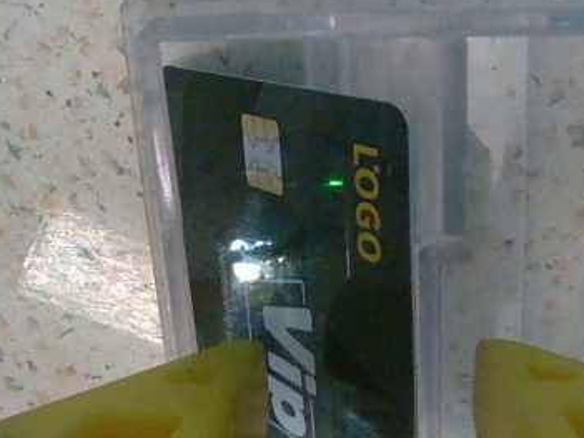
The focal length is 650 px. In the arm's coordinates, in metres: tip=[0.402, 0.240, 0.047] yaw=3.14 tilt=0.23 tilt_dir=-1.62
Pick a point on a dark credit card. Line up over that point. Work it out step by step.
Dark credit card: at (306, 223)
Spot straight below the gripper: (367, 352)
Offset right in the image: about -0.009 m
Offset up in the image: about 0.019 m
Image right, in the arm's axes = (cos(yaw), sin(yaw)) = (cos(3.14), sin(3.14)) = (-1.000, 0.002)
Image up, in the arm's axes = (-sin(yaw), cos(yaw)) = (-0.002, -1.000)
Move = offset right * image right + offset up * image up = -0.009 * (-1.000, 0.002) + 0.019 * (-0.002, -1.000) = (0.009, -0.019) m
Goal = tip + move = (0.402, 0.240) + (0.009, -0.019) = (0.411, 0.221) m
Length of the move = sqrt(0.009^2 + (-0.019)^2) = 0.021 m
Lined up to begin with (within 0.02 m)? 0.021 >= 0.02, so no
